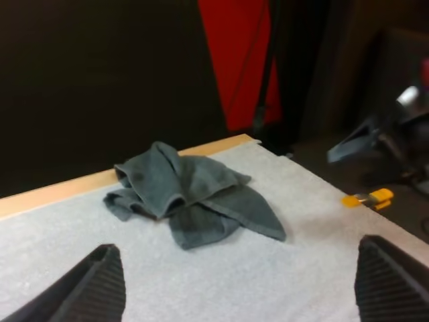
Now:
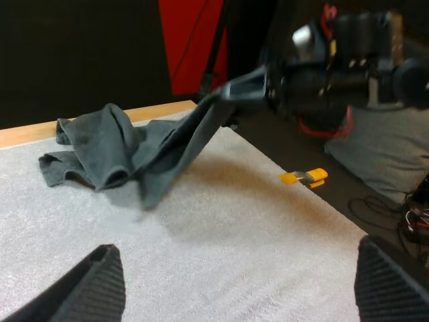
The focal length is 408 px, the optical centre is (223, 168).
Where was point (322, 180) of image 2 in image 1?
[388, 200]
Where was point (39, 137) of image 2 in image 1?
[105, 183]
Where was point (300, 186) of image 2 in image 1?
[364, 208]
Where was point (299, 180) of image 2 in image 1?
[363, 203]
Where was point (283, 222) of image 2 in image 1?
[348, 246]
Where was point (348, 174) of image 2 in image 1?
[418, 193]
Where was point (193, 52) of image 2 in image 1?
[243, 88]
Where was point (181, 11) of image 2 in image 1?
[229, 51]
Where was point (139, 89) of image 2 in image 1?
[195, 129]
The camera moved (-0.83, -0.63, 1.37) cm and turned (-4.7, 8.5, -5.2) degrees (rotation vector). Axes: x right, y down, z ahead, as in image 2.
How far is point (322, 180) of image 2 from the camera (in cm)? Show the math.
Same point in image 1: (388, 200)
Lens distortion: small
Without the rotation = (388, 200) rotated by (4.7, -8.5, 5.2) degrees = (319, 177)
Disparity in x = 319 - 322 = -3 px, too small to triangulate
Depth by eye ≈ 88.6 cm
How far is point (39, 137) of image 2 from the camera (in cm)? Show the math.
Same point in image 1: (105, 183)
Lens distortion: small
Without the rotation = (105, 183) rotated by (4.7, -8.5, 5.2) degrees = (36, 135)
Disparity in x = 36 - 39 = -3 px, too small to triangulate
Depth by eye ≈ 70.5 cm
